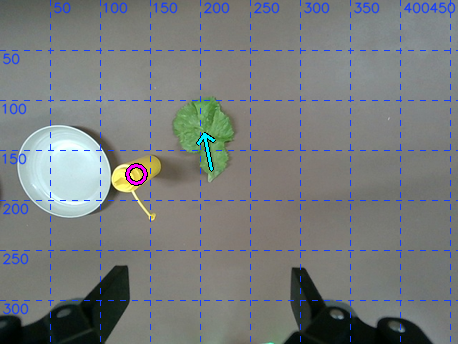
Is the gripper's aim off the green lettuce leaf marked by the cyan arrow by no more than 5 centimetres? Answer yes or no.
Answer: No
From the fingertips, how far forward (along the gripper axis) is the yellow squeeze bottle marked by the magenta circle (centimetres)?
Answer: Approx. 31.4 centimetres
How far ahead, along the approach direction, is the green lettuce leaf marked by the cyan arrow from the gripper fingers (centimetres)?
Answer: Approx. 42.2 centimetres
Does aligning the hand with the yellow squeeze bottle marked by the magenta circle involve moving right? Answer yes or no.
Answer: No
